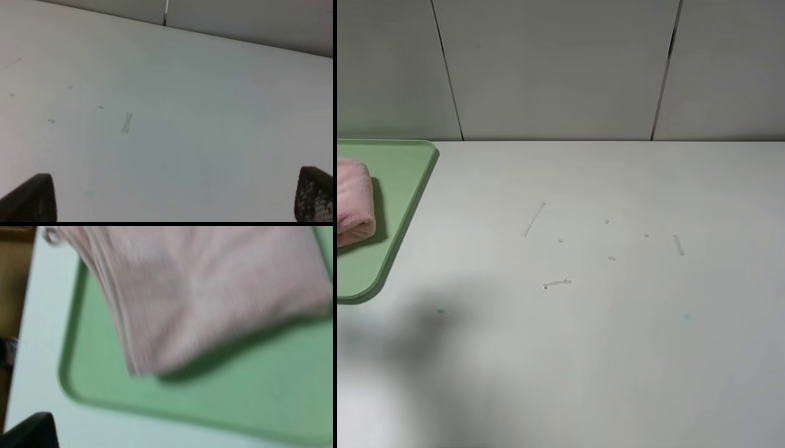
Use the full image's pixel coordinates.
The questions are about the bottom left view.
Question: Range to the tray at (288,378)? Give it in centimetres. Return JSON.
Answer: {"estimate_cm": 30.1}

Question: Is the target, the tray at (288,378), left or right of where the fingers are? Return JSON.
Answer: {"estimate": "right"}

